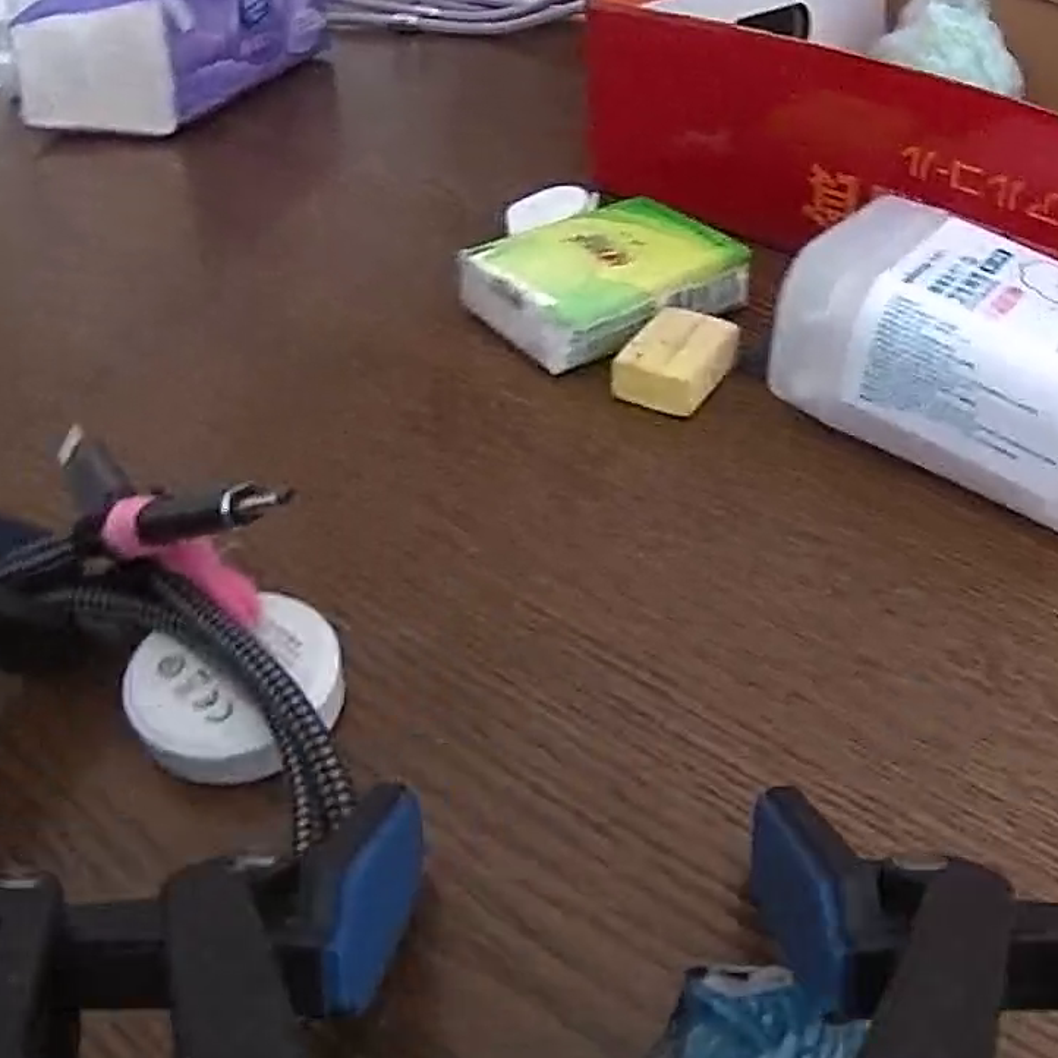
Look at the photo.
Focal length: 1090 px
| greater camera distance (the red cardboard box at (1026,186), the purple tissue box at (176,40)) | purple tissue box |
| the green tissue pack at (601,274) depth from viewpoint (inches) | 10.9 |
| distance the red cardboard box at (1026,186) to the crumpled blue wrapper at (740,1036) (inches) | 9.0 |
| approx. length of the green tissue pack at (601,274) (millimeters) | 73 |
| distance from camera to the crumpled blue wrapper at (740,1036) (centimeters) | 12.7 |
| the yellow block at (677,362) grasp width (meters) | 0.026 |
